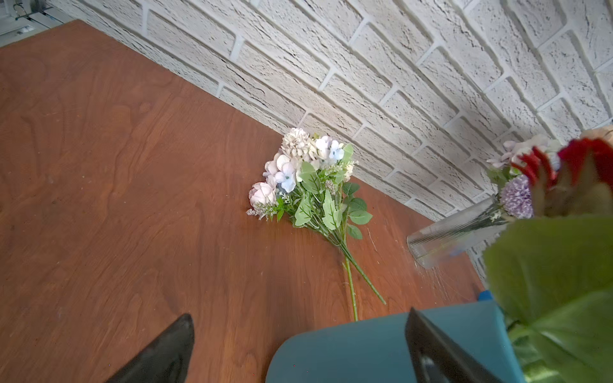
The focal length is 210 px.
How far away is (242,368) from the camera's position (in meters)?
0.220

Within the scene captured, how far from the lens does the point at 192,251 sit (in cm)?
25.4

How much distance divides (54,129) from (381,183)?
65.5cm

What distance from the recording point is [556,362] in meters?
0.094

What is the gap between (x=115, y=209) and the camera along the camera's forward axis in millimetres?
233

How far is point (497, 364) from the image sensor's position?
95 millimetres

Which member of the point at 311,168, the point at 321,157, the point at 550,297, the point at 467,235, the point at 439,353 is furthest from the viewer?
the point at 467,235

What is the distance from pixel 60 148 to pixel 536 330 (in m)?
0.412

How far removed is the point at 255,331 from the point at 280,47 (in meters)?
0.431

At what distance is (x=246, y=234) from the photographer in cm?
30.5

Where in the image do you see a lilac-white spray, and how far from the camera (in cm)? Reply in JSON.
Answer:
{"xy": [308, 178], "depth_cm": 33.1}

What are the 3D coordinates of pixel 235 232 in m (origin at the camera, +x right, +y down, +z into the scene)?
(-0.092, 0.045, 0.297)

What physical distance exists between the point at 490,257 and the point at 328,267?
265 mm

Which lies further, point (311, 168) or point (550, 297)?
point (311, 168)

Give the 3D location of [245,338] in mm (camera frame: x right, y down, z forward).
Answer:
(-62, 144, 235)

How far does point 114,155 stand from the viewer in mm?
263

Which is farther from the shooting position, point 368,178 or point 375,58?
point 368,178

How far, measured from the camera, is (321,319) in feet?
0.976
